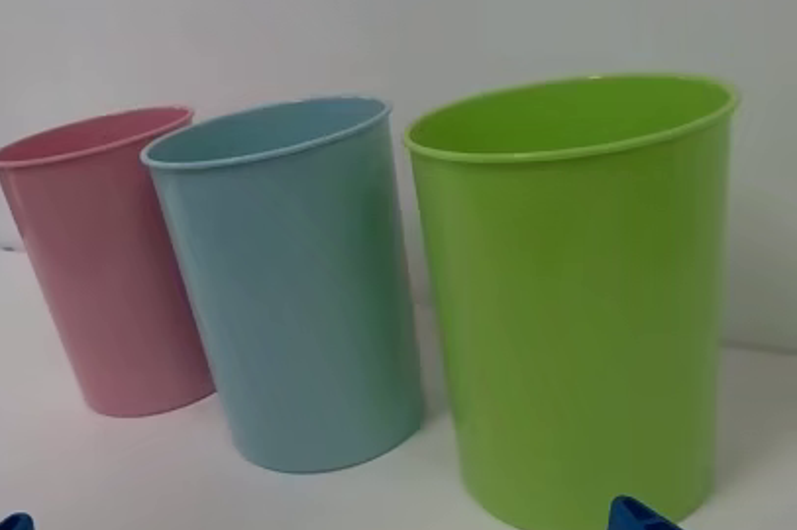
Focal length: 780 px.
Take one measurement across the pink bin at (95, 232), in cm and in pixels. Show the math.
True size: about 26.4 cm
Edge pixels: (90, 121), (113, 414)
Apparent size = sqrt((113 - 90)^2 + (414 - 121)^2) = 294 px
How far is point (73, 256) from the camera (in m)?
0.580
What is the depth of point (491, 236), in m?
0.360
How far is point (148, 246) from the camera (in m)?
0.582
